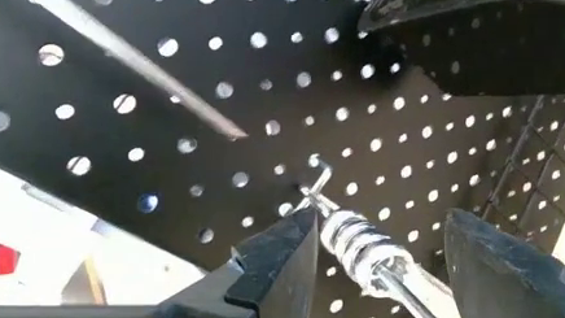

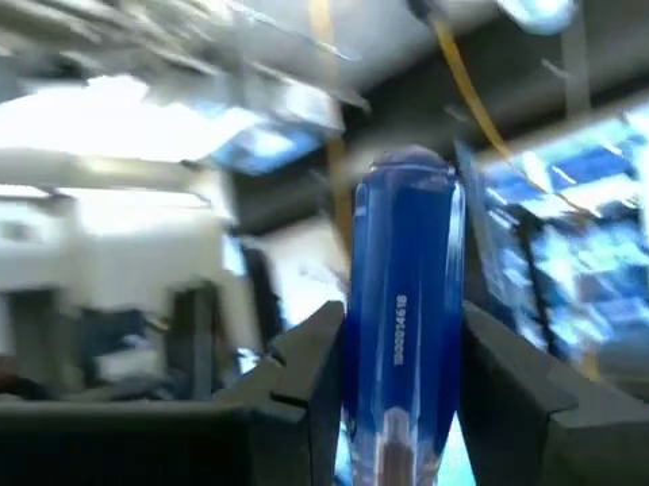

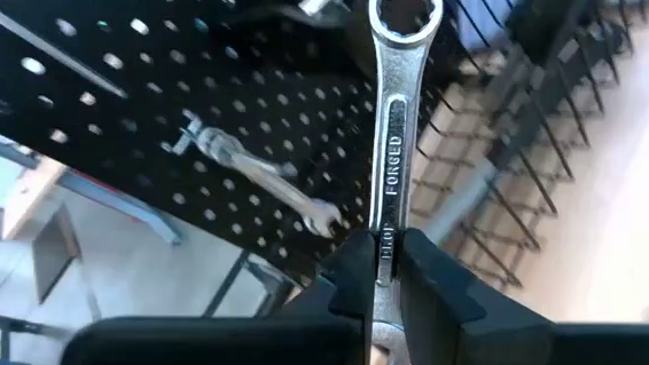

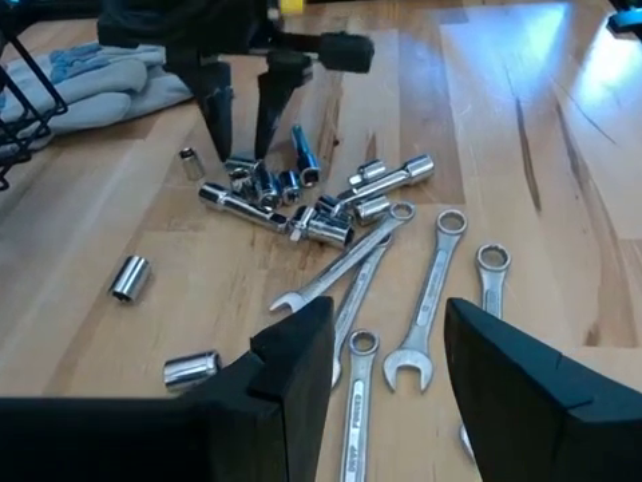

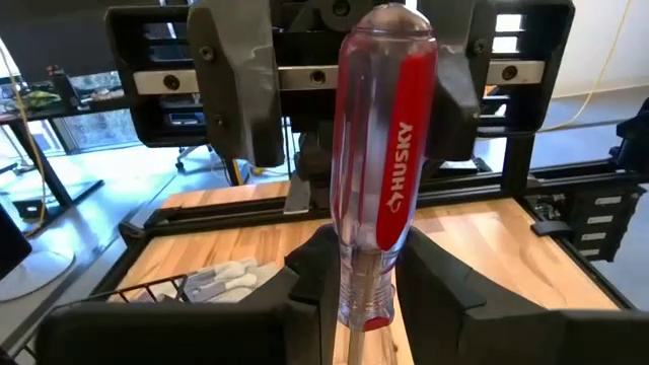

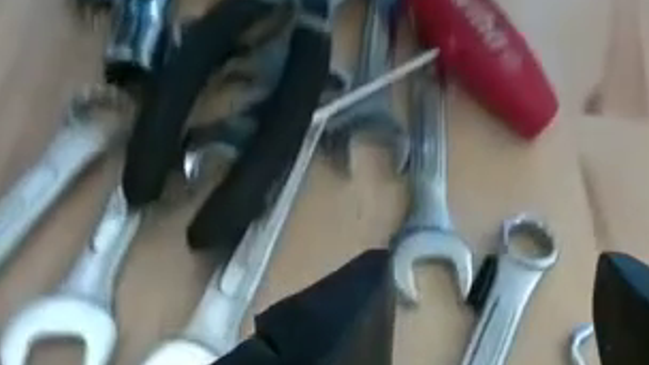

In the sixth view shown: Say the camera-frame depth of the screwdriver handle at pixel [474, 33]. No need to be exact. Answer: Roughly 21 cm.
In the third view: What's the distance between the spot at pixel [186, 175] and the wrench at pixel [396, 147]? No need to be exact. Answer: Roughly 20 cm.
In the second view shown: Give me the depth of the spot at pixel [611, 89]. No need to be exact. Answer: Roughly 288 cm.
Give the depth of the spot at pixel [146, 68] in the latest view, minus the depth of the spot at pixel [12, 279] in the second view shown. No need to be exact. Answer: -333 cm.
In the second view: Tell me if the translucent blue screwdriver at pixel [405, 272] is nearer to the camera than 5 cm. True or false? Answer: False.
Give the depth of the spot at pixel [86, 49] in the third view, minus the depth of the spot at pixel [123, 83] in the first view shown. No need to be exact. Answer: 5 cm.
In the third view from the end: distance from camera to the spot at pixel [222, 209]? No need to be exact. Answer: Roughly 31 cm.
